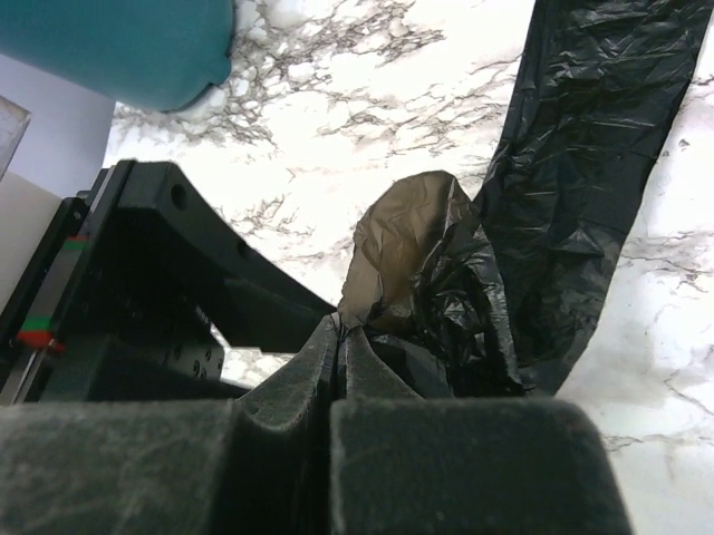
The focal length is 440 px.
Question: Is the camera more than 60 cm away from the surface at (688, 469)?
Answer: No.

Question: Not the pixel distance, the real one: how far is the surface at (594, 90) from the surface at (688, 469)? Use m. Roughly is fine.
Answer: It's about 0.25 m.

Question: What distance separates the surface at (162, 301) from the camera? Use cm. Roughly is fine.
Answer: Roughly 15 cm from the viewpoint.

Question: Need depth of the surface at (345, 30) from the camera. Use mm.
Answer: The surface at (345, 30) sits about 444 mm away.

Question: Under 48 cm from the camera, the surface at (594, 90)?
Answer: Yes.

